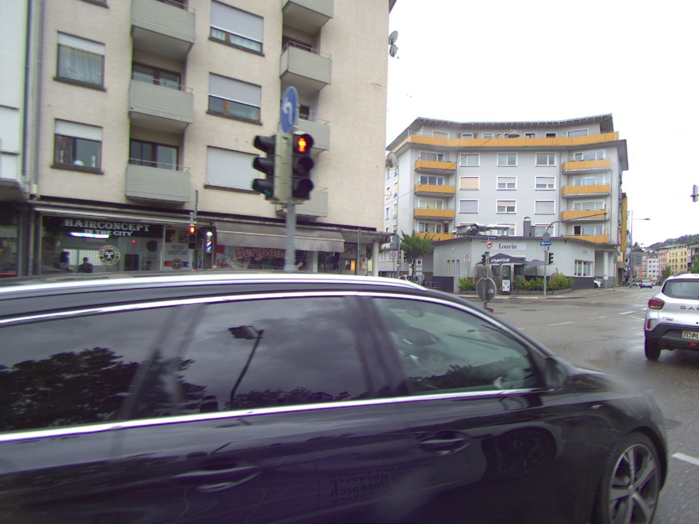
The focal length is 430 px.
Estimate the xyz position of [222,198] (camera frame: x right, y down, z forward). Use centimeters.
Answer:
(-517, -249, 1798)

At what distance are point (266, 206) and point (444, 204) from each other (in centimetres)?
3758

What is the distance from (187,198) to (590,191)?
46310mm

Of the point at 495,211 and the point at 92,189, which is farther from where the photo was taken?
the point at 495,211

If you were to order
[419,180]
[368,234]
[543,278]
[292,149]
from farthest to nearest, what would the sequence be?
1. [419,180]
2. [543,278]
3. [368,234]
4. [292,149]

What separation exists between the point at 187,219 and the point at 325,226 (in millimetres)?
5912

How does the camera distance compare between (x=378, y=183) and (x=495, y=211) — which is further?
(x=495, y=211)

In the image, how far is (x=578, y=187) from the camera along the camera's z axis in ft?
158

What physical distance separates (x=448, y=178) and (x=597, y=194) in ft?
56.6

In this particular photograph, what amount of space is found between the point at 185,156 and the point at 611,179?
1880 inches

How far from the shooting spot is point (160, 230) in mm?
17008

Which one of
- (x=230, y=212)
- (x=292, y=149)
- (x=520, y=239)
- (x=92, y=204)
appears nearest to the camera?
(x=292, y=149)

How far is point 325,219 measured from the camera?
2072 cm

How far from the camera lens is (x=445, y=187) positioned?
51.2 m

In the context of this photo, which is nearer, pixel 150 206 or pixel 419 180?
pixel 150 206

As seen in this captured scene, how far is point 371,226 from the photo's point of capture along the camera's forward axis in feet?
72.1

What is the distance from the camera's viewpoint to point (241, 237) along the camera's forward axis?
1768cm

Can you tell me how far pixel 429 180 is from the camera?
52677mm

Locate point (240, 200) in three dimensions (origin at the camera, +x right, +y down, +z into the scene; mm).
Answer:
(-4527, -2490, 18342)

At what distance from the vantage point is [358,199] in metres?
21.3

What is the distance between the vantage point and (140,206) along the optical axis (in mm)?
16145

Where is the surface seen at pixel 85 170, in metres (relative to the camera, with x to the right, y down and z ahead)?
(-9.16, -3.06, 15.62)

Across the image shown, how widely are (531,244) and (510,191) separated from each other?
17.9 metres
